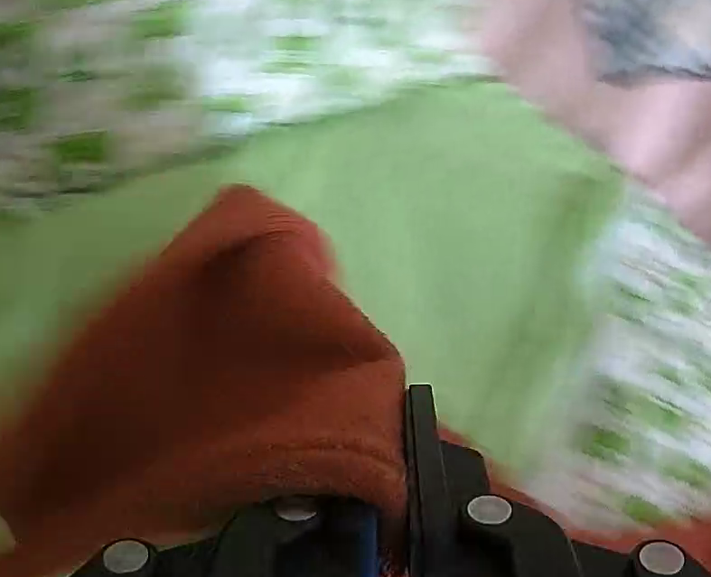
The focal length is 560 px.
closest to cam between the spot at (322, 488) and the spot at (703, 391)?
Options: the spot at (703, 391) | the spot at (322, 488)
the spot at (322, 488)
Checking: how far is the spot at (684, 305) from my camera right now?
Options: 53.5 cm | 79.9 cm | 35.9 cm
35.9 cm
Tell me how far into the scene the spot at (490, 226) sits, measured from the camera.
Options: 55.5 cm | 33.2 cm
33.2 cm
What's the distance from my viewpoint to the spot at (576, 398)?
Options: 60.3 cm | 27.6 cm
27.6 cm
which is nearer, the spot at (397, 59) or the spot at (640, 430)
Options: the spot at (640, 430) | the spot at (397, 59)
the spot at (640, 430)
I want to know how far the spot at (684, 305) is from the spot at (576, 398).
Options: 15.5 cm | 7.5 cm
15.5 cm
